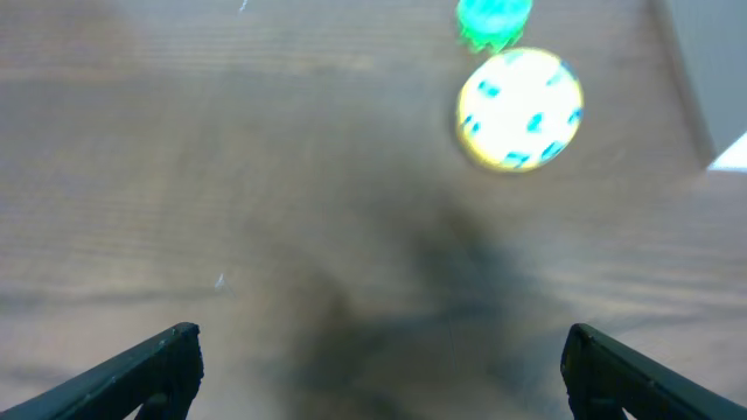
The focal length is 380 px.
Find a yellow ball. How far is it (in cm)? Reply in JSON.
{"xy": [519, 109], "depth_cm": 18.5}
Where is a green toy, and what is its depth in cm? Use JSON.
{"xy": [491, 19], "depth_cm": 27.3}
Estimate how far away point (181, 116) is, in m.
0.290
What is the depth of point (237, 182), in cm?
25.3
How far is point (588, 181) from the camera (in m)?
0.227
